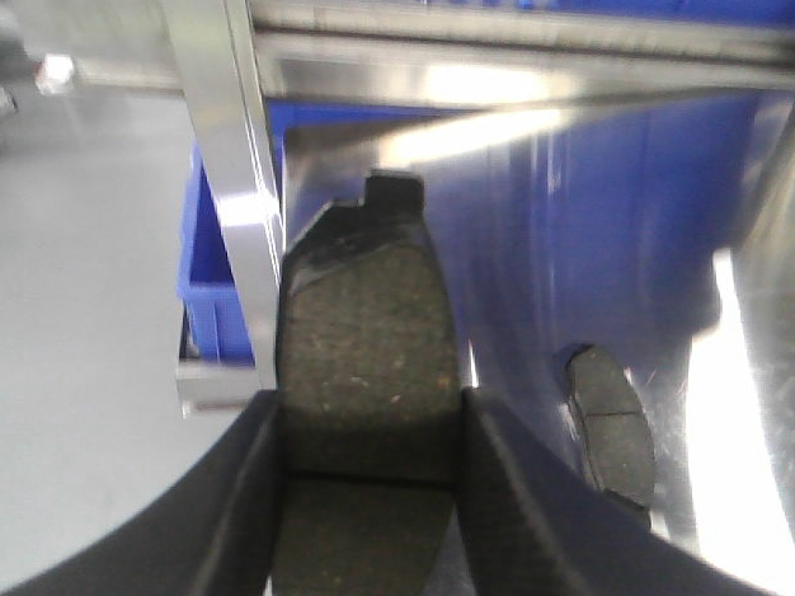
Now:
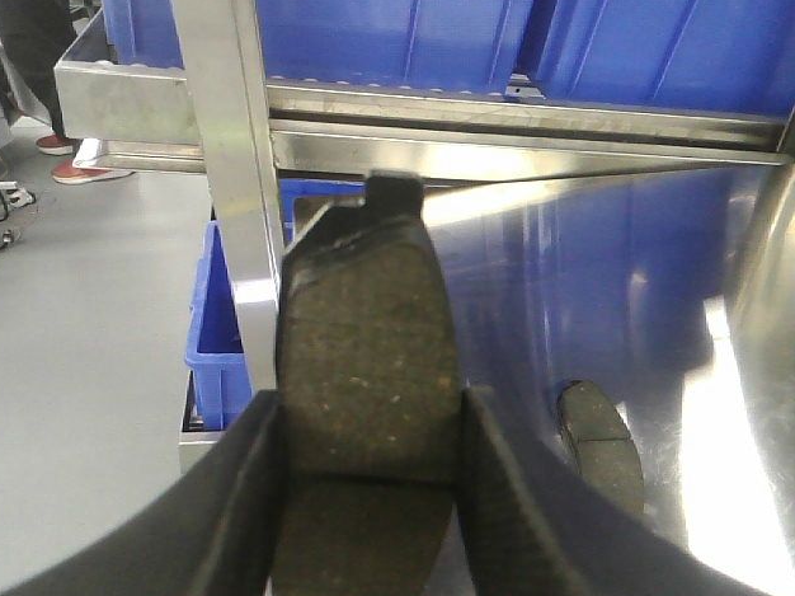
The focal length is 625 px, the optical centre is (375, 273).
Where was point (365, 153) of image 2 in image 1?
[361, 76]
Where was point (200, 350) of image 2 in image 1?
[192, 282]
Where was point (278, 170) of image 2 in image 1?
[264, 94]
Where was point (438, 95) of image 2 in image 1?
[443, 3]
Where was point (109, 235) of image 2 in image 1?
[95, 141]
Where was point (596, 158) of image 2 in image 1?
[616, 78]
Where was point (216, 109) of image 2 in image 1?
[191, 26]
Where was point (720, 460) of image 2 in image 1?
[734, 434]
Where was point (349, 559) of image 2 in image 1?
moved
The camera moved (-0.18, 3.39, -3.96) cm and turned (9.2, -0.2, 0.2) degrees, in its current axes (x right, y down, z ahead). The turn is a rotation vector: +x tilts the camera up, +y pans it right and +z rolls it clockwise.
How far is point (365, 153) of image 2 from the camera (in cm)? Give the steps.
Match in image 1: (361, 76)
Lens distortion: small
Corrected for the turn = (361, 76) rotated by (-9.2, 0.2, -0.2) degrees = (363, 182)
Shift in y = 182 - 153 = 29 px
Pixels from centre = 182 - 273 = -91 px
Depth = (focal length × move down - pixels from centre × move ahead) / shift = (625 × 3.39 - (-91) × (-3.96)) / 29 = (2118.75 - 360.36) / 29 = 1758.39 / 29 = 60.6 cm
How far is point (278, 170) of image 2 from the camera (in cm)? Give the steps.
Match in image 1: (264, 94)
Lens distortion: small
Corrected for the turn = (264, 94) rotated by (-9.2, 0.2, -0.2) degrees = (269, 199)
Shift in y = 199 - 170 = 29 px
Pixels from centre = 199 - 273 = -74 px
Depth = (focal length × move down - pixels from centre × move ahead) / shift = (625 × 3.39 - (-74) × (-3.96)) / 29 = (2118.75 - 293.04) / 29 = 1825.71 / 29 = 63.0 cm
